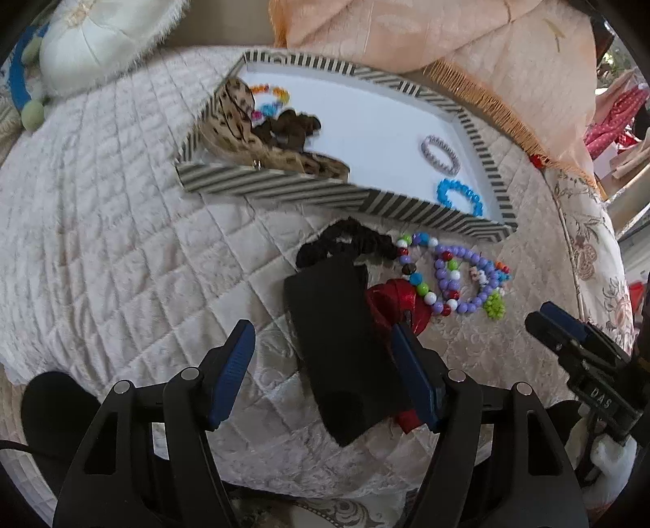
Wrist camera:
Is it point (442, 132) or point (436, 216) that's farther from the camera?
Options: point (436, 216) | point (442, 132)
point (442, 132)

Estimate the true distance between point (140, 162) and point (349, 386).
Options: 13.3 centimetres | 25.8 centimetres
25.8 centimetres

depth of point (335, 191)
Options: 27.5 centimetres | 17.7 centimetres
17.7 centimetres

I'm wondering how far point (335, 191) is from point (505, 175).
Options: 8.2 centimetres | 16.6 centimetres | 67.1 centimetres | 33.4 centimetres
33.4 centimetres

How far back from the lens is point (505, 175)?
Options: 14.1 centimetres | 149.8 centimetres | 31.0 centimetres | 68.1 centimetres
31.0 centimetres

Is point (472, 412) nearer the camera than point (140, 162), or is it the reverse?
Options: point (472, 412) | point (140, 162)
point (472, 412)

